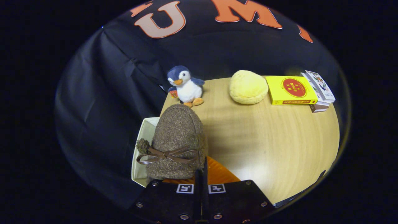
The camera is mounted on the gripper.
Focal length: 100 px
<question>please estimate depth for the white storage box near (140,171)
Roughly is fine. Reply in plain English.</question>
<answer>Along the camera's viewing axis, the white storage box near (140,171) is 0.26 m out.</answer>
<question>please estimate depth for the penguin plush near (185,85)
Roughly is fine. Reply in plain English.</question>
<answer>Along the camera's viewing axis, the penguin plush near (185,85) is 0.43 m out.</answer>
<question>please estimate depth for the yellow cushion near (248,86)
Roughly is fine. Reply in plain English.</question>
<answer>Along the camera's viewing axis, the yellow cushion near (248,86) is 0.34 m out.</answer>
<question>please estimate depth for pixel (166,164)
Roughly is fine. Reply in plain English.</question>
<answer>Along the camera's viewing axis, pixel (166,164) is 0.09 m out.</answer>
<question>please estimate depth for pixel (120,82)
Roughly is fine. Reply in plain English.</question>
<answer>Along the camera's viewing axis, pixel (120,82) is 0.58 m out.</answer>
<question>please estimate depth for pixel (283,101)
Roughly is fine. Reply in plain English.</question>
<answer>Along the camera's viewing axis, pixel (283,101) is 0.33 m out.</answer>
